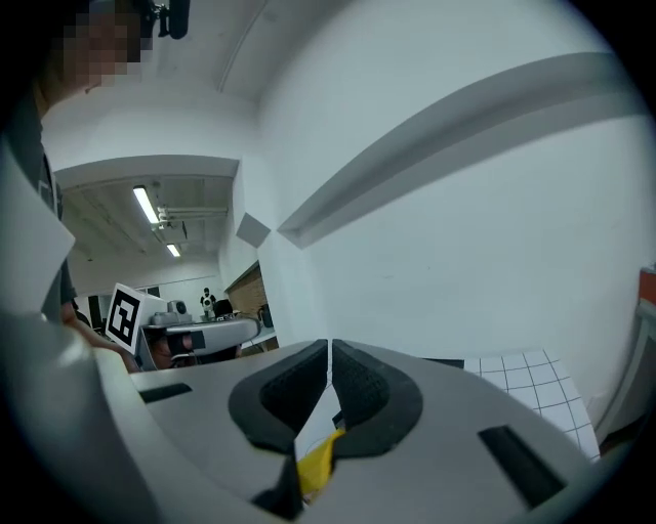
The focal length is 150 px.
is the point at (359, 264) behind the point at (394, 270) depth-wise yep
Tell me the distance between the point at (250, 304) and the point at (359, 264). Use meters. Around 2.388 metres, point to point.
If I'm looking through this camera, how far away is the point at (296, 272), in meters? It's 0.997 metres away.
Which is closest to the camera between the point at (195, 225) and the point at (205, 191)? The point at (205, 191), I think.
What's the z-distance of the point at (366, 202) from the camera, in meters? Estimated at 0.643 metres.
i need the depth for the point at (250, 304)
Use meters. 2.431 metres, roughly.
